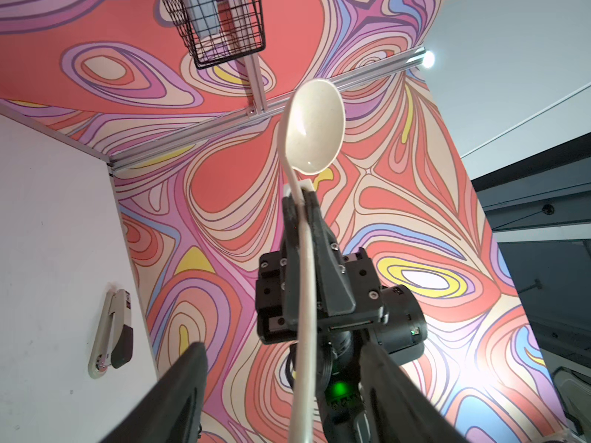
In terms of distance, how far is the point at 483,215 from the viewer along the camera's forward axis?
2.310ft

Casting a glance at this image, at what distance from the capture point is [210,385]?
0.651m

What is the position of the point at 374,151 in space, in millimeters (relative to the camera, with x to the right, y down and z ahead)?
(228, -190, 727)

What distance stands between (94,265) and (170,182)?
0.962 ft

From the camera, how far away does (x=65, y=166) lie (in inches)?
19.83

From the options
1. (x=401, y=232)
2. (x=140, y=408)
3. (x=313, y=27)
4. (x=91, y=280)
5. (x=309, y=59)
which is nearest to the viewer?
(x=140, y=408)

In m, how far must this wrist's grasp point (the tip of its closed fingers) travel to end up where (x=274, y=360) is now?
0.635

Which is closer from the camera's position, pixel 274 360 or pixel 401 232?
pixel 274 360

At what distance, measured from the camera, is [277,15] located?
19.10 inches

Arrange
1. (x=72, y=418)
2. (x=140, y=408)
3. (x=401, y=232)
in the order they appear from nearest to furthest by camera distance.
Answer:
(x=140, y=408), (x=72, y=418), (x=401, y=232)

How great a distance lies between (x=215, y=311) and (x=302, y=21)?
0.685 metres

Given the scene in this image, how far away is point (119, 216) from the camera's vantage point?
63.2cm

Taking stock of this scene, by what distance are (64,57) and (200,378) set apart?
22.29 inches

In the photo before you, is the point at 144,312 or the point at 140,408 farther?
the point at 144,312

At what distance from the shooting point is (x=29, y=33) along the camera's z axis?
1.143ft

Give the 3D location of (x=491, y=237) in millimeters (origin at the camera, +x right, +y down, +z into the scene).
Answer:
(529, 41, 697)

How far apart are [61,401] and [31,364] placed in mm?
72

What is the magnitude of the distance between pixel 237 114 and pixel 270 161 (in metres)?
0.164

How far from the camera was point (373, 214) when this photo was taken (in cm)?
70.5

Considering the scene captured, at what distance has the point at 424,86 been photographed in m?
0.752

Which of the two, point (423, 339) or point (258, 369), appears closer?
point (423, 339)

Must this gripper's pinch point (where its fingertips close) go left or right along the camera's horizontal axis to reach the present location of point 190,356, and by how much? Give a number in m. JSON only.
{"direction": "left", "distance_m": 0.032}

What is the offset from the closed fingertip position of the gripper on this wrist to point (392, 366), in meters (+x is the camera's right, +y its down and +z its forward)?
(0.035, -0.006, -0.015)

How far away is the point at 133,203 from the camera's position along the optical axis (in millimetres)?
711

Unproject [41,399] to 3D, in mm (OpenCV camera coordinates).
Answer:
(-365, 240, 344)

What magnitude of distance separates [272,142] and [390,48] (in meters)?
0.423

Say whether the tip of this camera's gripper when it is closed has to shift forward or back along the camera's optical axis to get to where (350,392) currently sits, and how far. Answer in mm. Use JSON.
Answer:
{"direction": "forward", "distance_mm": 156}
